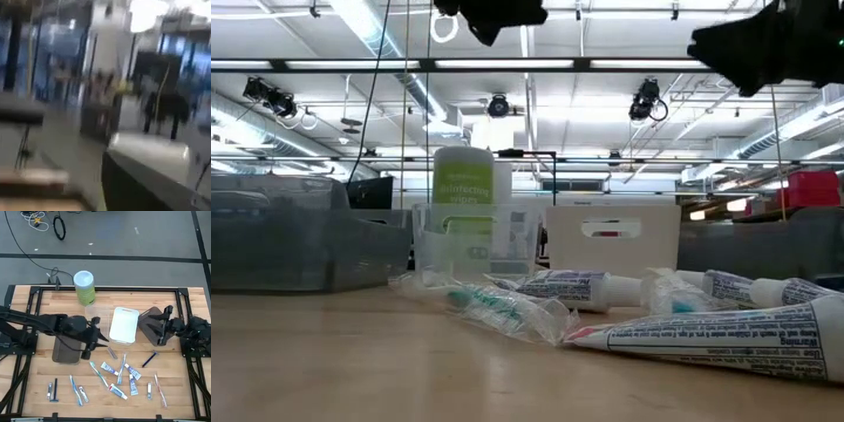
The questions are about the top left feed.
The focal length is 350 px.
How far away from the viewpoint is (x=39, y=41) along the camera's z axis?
5059 millimetres

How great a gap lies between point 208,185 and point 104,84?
1.920m

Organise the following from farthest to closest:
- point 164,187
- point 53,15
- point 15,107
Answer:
point 53,15 > point 15,107 > point 164,187

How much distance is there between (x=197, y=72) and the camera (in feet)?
16.435

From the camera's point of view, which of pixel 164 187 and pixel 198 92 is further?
pixel 198 92

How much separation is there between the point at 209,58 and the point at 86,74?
1.631 meters

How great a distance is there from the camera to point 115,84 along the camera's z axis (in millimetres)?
5203

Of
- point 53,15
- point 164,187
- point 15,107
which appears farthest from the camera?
point 53,15

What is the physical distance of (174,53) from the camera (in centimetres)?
504.6

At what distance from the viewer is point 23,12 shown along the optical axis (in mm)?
1596

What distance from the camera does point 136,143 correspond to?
48.2 centimetres

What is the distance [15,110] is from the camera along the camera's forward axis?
108.0cm

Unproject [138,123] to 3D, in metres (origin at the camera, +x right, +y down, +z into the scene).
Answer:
(0.426, 0.247, 5.157)

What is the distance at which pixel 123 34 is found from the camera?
201.67 inches

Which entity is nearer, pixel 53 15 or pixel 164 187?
pixel 164 187

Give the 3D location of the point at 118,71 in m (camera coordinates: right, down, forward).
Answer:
(0.150, -0.489, 5.198)

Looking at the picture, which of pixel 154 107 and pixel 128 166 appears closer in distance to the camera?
pixel 128 166

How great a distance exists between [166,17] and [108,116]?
5.152 feet

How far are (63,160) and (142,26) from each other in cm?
225.1

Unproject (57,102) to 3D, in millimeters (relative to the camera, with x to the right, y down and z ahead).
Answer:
(-729, -42, 5249)

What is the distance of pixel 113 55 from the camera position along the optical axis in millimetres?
5206

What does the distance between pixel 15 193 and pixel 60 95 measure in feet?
14.889
